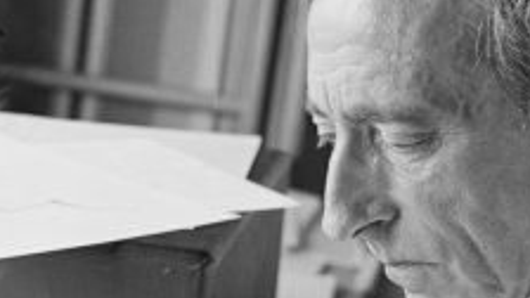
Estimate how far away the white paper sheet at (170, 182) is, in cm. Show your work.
Opposite edges: (46, 147), (292, 205)
True span ≈ 23.1 cm
Apparent span = √((292 − 46)² + (205 − 147)²) = 253 px
Focal length ≈ 1640 px
Distance from the camera = focal length × true span ÷ apparent span = 1640 × 23.1 ÷ 253 = 149.7 cm
